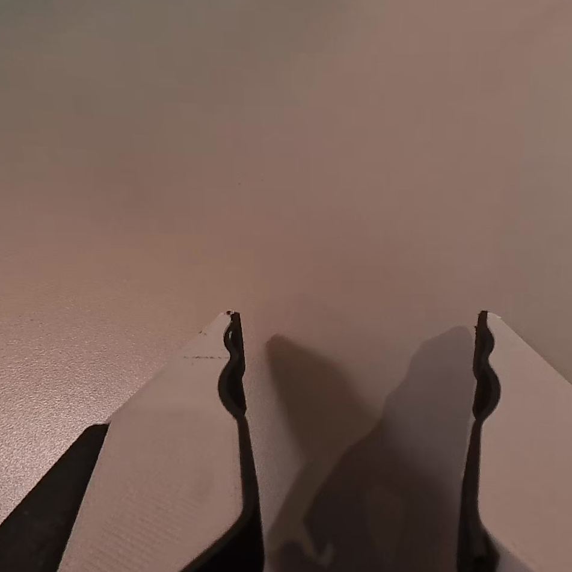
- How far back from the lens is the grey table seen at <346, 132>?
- Maybe 20 centimetres.
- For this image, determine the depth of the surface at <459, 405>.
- 14 centimetres, roughly.
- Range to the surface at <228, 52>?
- Looks like 23 centimetres.
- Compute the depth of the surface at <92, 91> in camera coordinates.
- I'd say 23 centimetres.
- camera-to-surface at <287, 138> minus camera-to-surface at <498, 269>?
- The surface at <287, 138> is 4 centimetres farther back.
